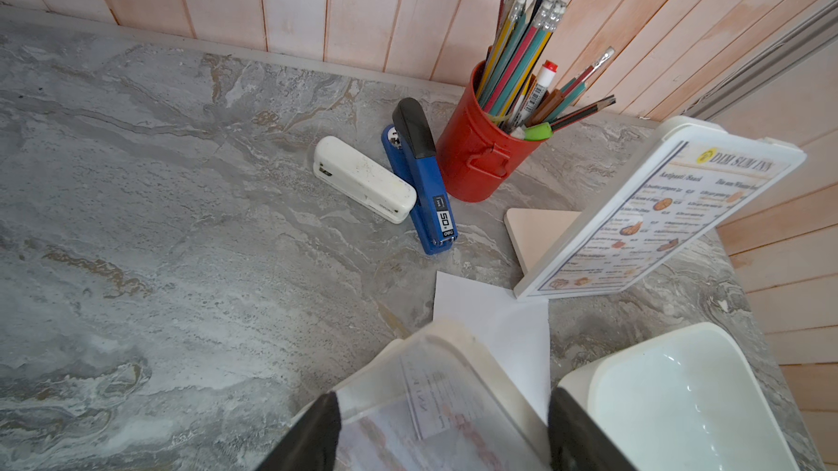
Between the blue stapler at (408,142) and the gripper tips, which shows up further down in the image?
the gripper tips
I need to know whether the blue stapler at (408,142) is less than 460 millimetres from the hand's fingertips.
yes
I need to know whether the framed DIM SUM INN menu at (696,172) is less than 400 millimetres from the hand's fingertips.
yes
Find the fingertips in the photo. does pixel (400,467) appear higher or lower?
lower
